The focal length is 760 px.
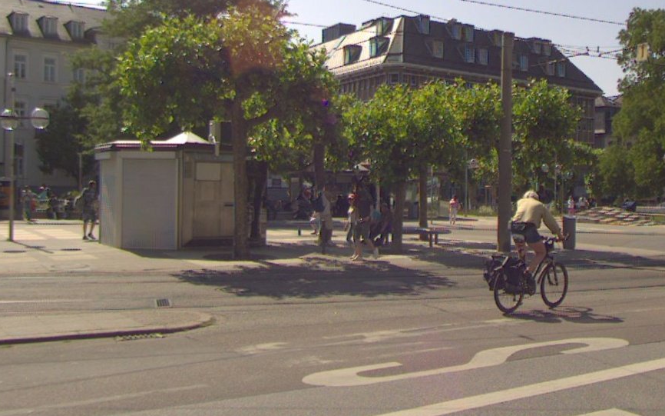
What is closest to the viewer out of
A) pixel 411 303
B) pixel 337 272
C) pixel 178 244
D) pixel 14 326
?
pixel 14 326

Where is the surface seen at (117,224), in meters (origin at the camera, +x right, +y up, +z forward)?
(-5.71, -0.40, 20.50)

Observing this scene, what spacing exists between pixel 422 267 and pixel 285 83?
5.30 m

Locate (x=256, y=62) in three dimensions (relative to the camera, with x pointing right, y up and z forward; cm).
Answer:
(-171, 319, 1726)

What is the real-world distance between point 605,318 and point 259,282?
6.82 meters

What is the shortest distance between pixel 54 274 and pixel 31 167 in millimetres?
54823

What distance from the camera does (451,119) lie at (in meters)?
20.1

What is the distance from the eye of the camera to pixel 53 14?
70.7m

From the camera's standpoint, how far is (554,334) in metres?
8.58

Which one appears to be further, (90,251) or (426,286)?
(90,251)

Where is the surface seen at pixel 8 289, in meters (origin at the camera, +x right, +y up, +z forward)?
(-5.49, -1.32, 13.19)

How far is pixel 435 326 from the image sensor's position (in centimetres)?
936

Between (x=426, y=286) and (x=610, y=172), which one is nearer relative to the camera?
(x=426, y=286)

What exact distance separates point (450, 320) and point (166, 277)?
282 inches

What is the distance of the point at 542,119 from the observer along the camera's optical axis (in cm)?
2249

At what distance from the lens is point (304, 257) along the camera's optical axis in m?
18.6

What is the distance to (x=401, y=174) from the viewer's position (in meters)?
20.8

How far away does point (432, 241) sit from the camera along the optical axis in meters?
24.1

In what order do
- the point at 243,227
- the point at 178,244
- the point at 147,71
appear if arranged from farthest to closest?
the point at 178,244
the point at 243,227
the point at 147,71

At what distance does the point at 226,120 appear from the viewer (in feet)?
60.7

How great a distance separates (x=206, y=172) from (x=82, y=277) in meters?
6.01

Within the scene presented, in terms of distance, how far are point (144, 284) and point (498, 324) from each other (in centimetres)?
709

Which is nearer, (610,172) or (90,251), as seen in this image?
(90,251)
